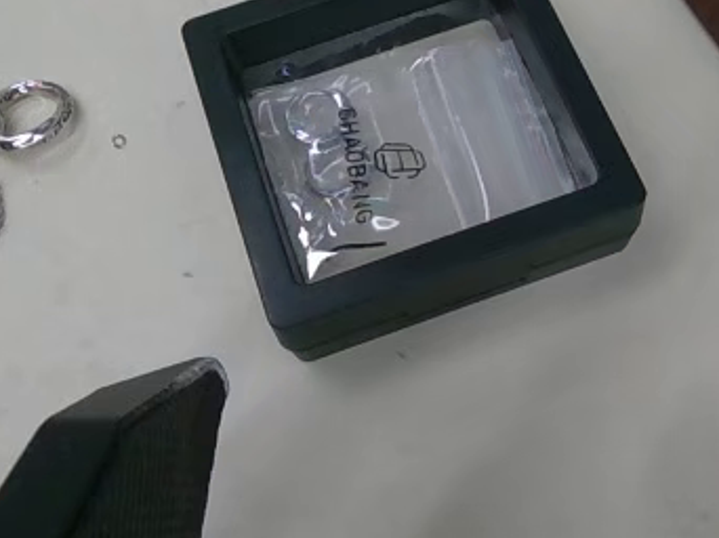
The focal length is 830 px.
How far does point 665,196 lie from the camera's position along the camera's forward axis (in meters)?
0.159

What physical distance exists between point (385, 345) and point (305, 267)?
0.070ft

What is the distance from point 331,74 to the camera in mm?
170

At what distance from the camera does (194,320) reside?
16.4cm

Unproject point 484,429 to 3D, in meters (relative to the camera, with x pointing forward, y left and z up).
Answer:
(0.145, -0.022, -0.029)

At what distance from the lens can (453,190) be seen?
0.160 m

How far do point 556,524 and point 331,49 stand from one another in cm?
10.2

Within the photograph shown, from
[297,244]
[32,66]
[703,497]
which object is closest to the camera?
[703,497]

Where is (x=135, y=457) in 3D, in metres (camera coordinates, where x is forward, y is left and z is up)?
(0.076, 0.020, -0.017)

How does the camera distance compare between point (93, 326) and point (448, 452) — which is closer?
point (448, 452)

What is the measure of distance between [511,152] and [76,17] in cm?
10.7

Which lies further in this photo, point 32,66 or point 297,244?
point 32,66

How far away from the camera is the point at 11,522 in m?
0.065

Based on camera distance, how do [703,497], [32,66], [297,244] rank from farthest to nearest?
[32,66], [297,244], [703,497]

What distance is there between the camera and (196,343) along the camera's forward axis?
0.530ft

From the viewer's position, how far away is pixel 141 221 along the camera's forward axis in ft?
0.571

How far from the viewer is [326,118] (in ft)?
0.547

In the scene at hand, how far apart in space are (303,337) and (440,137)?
2.00 inches

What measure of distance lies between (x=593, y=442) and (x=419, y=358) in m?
0.035

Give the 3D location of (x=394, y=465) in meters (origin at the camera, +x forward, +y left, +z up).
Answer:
(0.145, -0.006, -0.035)

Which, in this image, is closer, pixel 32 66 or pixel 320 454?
pixel 320 454

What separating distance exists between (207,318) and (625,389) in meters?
0.081

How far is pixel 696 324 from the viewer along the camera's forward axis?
0.479 feet
